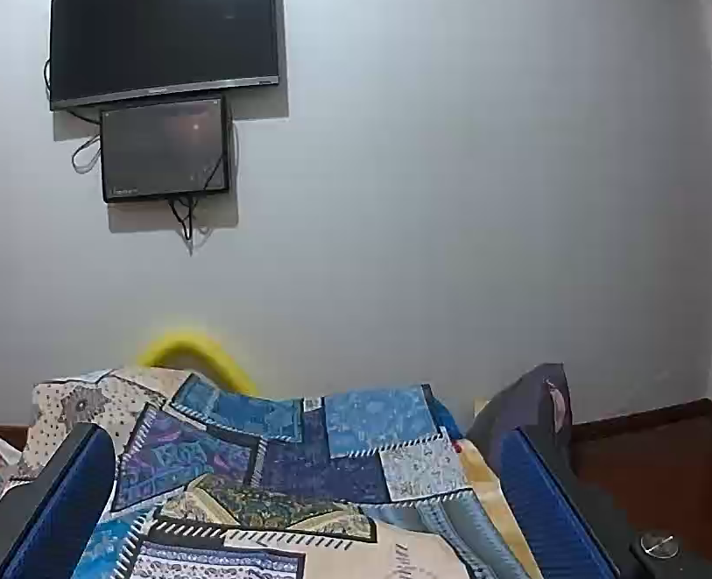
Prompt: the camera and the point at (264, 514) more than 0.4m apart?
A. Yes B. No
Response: A

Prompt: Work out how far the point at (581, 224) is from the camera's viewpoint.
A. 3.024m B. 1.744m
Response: B

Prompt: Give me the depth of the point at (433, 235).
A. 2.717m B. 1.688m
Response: B

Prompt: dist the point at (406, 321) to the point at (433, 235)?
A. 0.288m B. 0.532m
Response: A

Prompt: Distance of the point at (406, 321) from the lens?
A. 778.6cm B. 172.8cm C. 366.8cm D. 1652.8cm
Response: B

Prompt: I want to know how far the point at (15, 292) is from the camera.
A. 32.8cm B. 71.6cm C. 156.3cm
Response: C

